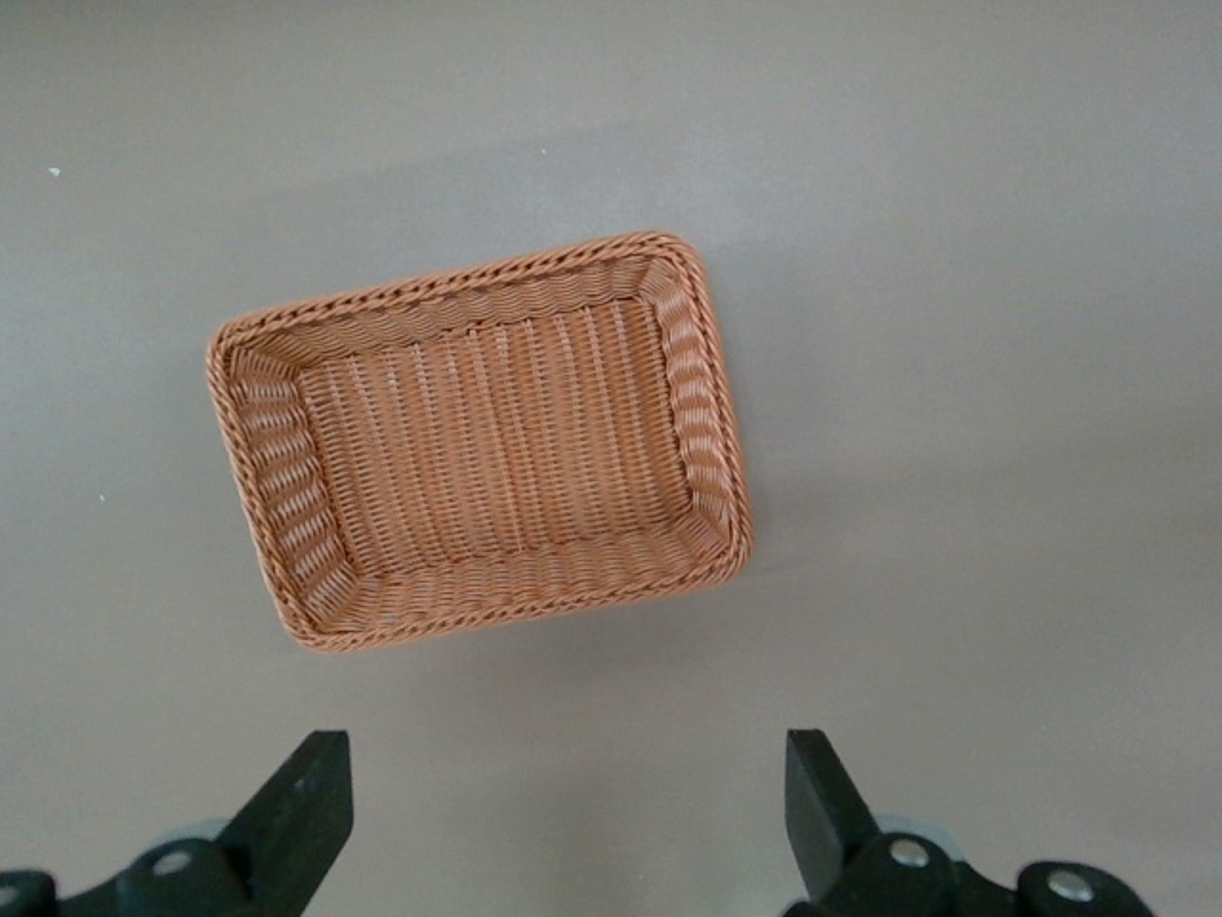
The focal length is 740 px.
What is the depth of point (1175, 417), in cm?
55.6
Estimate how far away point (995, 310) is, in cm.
54.6
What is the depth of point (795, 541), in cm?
57.6
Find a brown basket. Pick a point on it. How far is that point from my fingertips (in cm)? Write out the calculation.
Where the fingertips would meet: at (570, 746), depth ≈ 16.4 cm
Brown basket: at (489, 444), depth ≈ 56.5 cm
Ahead = object depth − fingertip depth = 56.5 − 16.4 = 40.1 cm
Right of the fingertips ≈ -8.7 cm
Down from the fingertips ≈ -8.0 cm
Total distance = √(ahead² + right² + down²) = √(40.1² + (-8.7)² + (-8.0)²) = 41.8 cm
